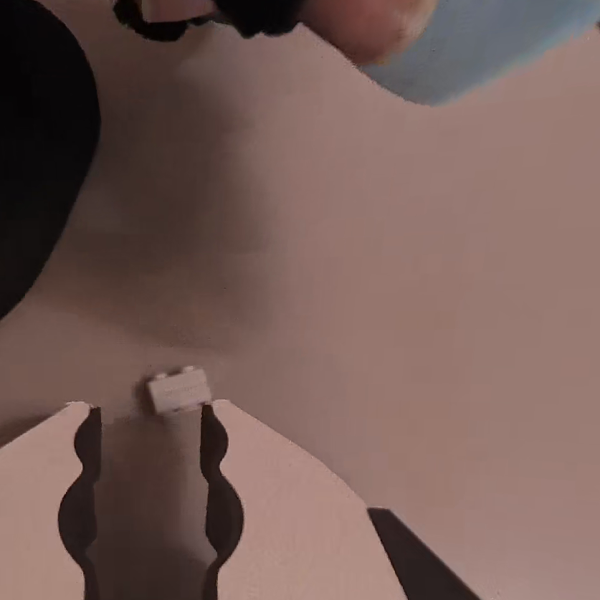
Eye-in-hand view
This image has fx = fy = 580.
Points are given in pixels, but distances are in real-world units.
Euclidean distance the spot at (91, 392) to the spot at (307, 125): 11.7 centimeters.
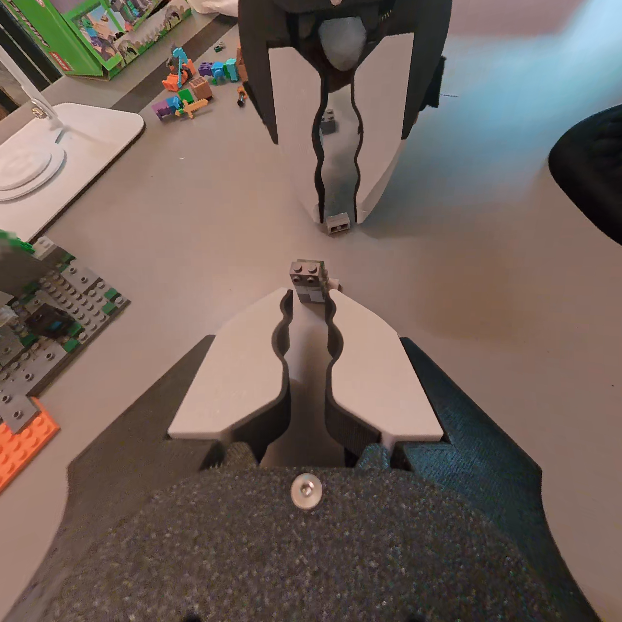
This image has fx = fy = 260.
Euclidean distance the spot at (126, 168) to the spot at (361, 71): 24.7 centimeters.
